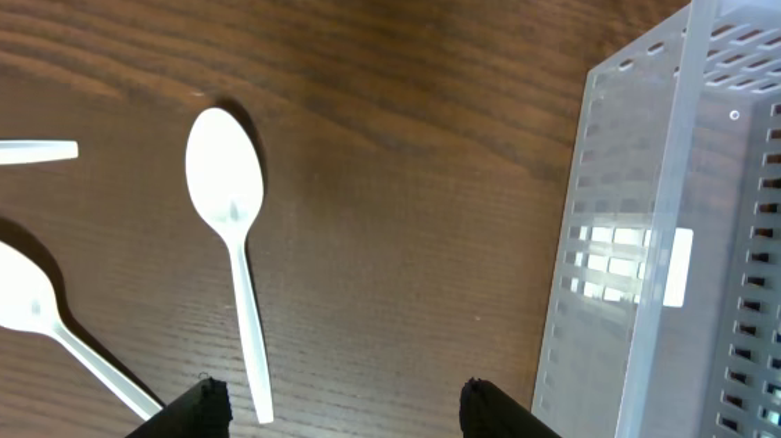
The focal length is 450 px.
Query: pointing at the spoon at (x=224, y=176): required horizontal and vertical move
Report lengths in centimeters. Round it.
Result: 6 cm left and 0 cm up.
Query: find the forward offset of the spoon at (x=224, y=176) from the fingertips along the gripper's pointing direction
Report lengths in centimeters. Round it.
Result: Close to 15 cm.
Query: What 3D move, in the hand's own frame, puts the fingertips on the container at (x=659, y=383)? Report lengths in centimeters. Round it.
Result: It's 19 cm right, 12 cm down and 13 cm forward in the gripper's frame.
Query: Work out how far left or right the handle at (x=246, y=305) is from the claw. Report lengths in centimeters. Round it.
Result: Roughly 5 cm left for the handle at (x=246, y=305).
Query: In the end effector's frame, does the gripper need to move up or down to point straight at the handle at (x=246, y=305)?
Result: In the gripper's own frame, the vertical direction toward the handle at (x=246, y=305) is down.
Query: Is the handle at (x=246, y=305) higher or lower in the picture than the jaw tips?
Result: The handle at (x=246, y=305) is higher in the picture.
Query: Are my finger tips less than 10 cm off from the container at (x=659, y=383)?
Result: no
